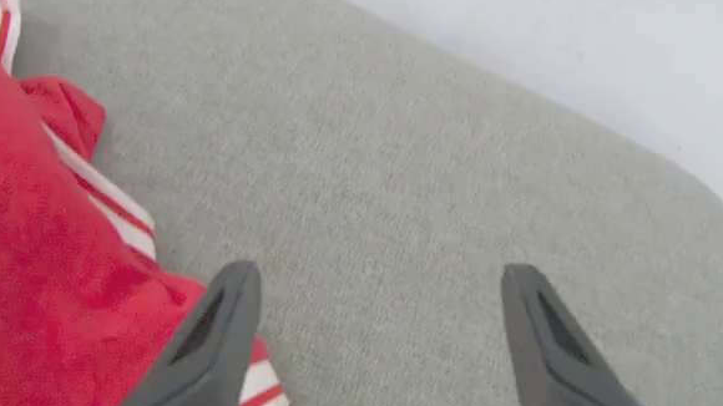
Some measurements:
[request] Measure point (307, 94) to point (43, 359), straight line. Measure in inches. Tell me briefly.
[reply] The Euclidean distance from point (307, 94) to point (43, 359) measures 7.5 inches.
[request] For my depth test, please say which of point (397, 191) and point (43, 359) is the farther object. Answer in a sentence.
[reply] Of the pair point (397, 191) and point (43, 359), the one farther out is point (397, 191).
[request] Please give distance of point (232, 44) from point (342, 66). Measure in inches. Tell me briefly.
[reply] The Euclidean distance from point (232, 44) to point (342, 66) measures 2.5 inches.
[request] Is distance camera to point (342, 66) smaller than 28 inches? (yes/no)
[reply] Yes
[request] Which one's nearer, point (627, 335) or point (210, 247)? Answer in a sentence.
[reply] Of point (627, 335) and point (210, 247), the one in front from the camera's view is point (210, 247).
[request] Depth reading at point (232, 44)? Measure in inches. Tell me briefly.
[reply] The scene depth at point (232, 44) is 13.0 inches.
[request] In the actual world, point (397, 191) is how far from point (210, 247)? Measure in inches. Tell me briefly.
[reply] As the crow flies, point (397, 191) to point (210, 247) is 3.9 inches.
